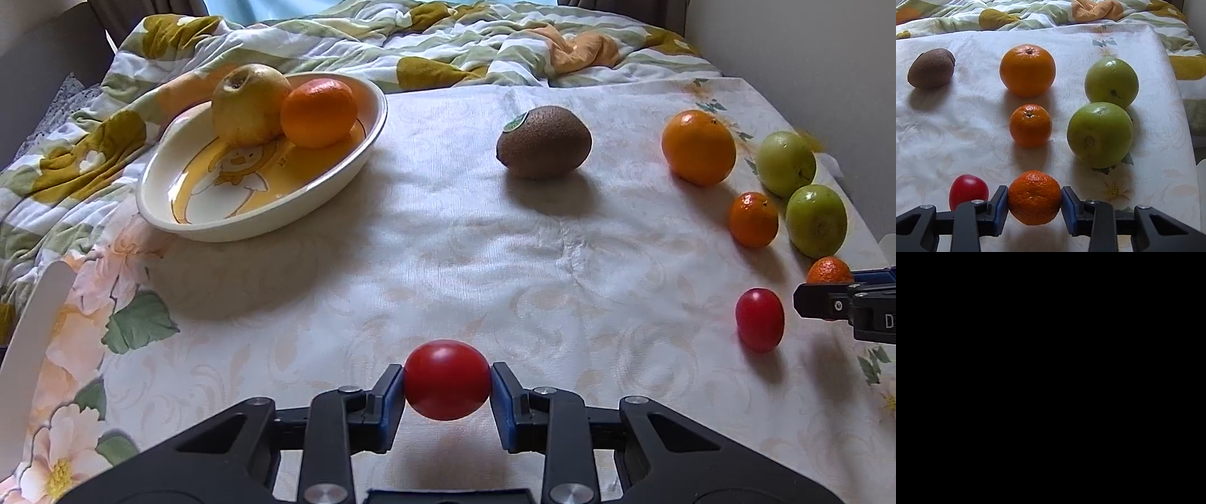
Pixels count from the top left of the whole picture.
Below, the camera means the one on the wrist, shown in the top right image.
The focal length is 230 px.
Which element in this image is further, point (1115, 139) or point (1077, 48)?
point (1077, 48)

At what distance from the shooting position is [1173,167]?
178 millimetres

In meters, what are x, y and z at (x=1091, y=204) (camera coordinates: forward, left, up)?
(0.099, -0.018, -0.035)

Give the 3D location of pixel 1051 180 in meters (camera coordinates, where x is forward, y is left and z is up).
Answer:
(0.125, 0.000, -0.030)

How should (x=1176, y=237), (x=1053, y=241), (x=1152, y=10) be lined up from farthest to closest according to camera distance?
(x=1152, y=10) → (x=1053, y=241) → (x=1176, y=237)

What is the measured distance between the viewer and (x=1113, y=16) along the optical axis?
0.766 metres

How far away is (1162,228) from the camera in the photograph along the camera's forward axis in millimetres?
76

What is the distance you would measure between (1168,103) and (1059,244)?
17.4 centimetres

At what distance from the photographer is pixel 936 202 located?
167 mm

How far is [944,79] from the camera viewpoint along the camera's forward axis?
0.801 ft

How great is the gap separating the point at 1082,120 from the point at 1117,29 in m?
0.229

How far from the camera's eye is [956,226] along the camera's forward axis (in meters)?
0.073

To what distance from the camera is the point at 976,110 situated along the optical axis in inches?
9.09

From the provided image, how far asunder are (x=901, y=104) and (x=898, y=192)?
0.117 meters

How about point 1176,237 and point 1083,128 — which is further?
point 1083,128

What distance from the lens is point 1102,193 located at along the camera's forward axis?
0.176 meters

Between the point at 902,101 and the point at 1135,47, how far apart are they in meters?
0.314
